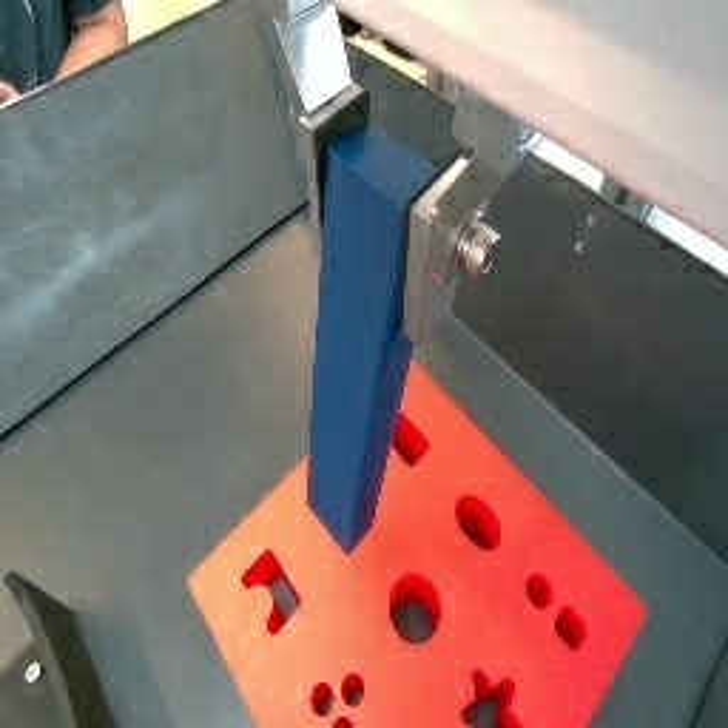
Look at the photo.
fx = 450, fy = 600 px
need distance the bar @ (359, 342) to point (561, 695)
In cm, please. about 24.6 centimeters
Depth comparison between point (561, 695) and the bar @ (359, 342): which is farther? point (561, 695)
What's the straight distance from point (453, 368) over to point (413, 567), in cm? about 18.6 centimeters
